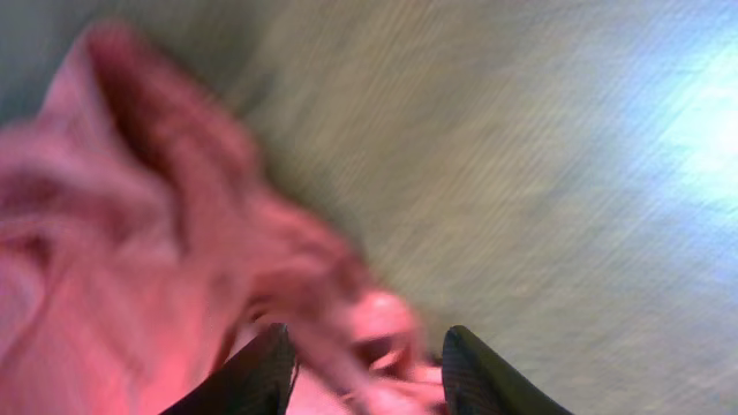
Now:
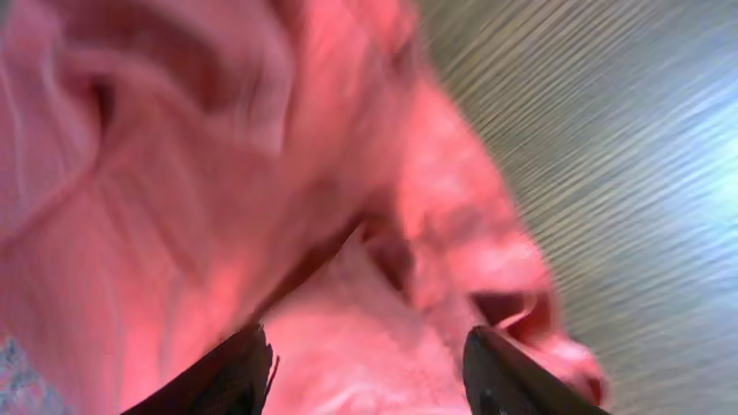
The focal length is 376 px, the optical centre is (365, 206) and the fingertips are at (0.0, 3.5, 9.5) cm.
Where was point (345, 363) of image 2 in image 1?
out of view
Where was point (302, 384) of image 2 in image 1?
out of view
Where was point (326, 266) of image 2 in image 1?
[237, 344]
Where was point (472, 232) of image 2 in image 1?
[338, 295]
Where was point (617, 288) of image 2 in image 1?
[459, 314]
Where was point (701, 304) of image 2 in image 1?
[519, 315]
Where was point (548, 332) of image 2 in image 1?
[417, 363]
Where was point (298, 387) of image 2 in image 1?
out of view
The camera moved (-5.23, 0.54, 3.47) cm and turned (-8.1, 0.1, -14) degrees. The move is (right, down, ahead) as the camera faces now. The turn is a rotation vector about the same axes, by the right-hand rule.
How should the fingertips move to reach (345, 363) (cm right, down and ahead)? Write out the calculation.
In image 1: out of view, so can't triangulate
Depth by eye ~ 15.6 cm
Right of the camera = (x - centre x) * depth / focal length = (345 - 365) * 15.6 / 376 = -0.8 cm
Down from the camera = (y - centre y) * depth / focal length = (363 - 206) * 15.6 / 376 = 6.5 cm
From the fingertips = (right, down, depth) - fingertips = (-0.8, 6.5, 15.6) - (0.0, 3.5, 9.5) = (-0.8, 3.0, 6.1) cm
Between the fingers? no
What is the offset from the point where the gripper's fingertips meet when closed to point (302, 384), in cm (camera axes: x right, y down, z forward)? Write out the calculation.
In image 1: out of view, so can't triangulate
Depth by eye ~ 16.5 cm
Right of the camera = (x - centre x) * depth / focal length = (302 - 365) * 16.5 / 376 = -2.8 cm
Down from the camera = (y - centre y) * depth / focal length = (384 - 206) * 16.5 / 376 = 7.8 cm
From the fingertips = (right, down, depth) - fingertips = (-2.8, 7.8, 16.5) - (0.0, 3.5, 9.5) = (-2.8, 4.3, 7.0) cm
Between the fingers? no
